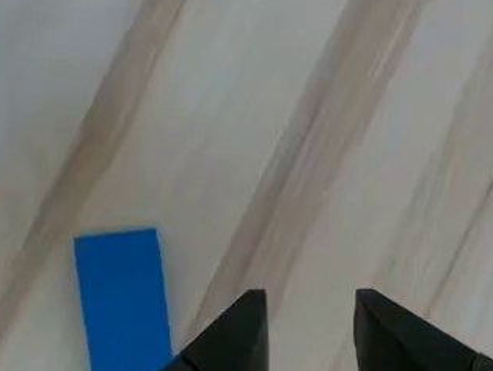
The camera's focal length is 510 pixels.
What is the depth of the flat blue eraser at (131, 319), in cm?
12.9
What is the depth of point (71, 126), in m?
0.123
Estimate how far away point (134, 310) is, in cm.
13.2
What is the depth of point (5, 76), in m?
0.117
